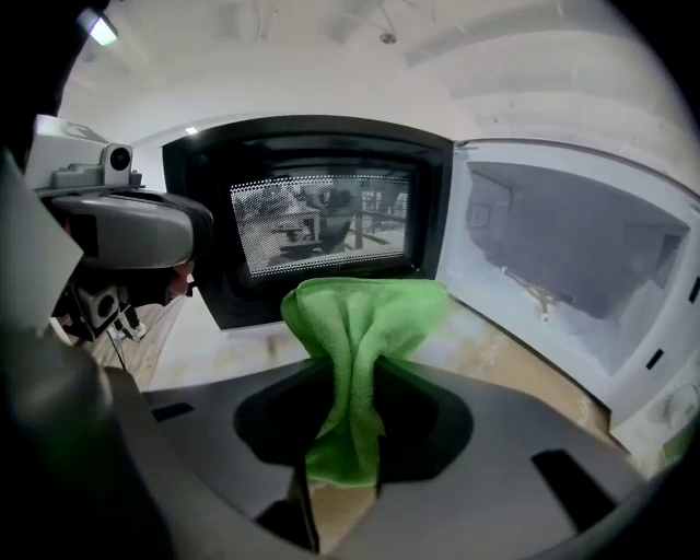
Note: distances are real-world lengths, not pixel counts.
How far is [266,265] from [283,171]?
0.365ft

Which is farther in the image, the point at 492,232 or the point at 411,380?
the point at 492,232

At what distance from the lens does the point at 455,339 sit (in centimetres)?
19.8

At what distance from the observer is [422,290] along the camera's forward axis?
11.1cm

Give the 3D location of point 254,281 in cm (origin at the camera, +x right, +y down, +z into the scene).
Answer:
(-12.4, 0.4, 19.3)

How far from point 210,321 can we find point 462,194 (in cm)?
44.5

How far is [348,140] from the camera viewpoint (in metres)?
0.141

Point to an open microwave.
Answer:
(570, 252)

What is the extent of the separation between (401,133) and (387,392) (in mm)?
241

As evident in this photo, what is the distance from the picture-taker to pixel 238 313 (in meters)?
0.192

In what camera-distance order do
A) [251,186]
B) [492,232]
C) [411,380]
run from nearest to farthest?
[411,380], [251,186], [492,232]

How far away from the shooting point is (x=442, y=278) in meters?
0.264

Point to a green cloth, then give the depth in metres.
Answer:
[357, 328], 0.105 metres

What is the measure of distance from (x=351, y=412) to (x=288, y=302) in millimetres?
89

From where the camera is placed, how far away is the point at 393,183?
0.192 meters

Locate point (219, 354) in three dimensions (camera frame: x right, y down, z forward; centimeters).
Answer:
(-17.7, 10.2, 17.4)

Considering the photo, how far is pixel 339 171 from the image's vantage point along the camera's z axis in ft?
0.546

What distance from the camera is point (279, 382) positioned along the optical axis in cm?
6.4

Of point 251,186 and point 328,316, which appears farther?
point 251,186
